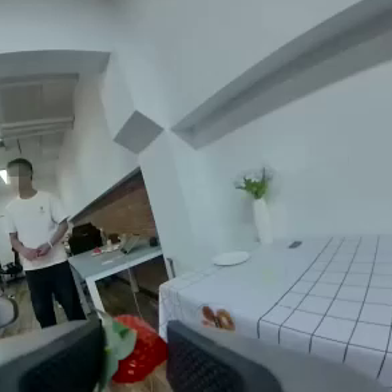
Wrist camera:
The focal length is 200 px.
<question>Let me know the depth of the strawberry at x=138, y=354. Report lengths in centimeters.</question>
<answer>8.4</answer>
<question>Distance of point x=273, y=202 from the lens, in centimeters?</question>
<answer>101.7</answer>
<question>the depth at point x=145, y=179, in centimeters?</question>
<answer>149.2</answer>
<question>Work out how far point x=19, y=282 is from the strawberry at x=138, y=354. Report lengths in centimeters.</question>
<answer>615.0</answer>
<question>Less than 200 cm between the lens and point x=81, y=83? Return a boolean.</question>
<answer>false</answer>
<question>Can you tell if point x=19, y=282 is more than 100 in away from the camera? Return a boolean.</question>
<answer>true</answer>
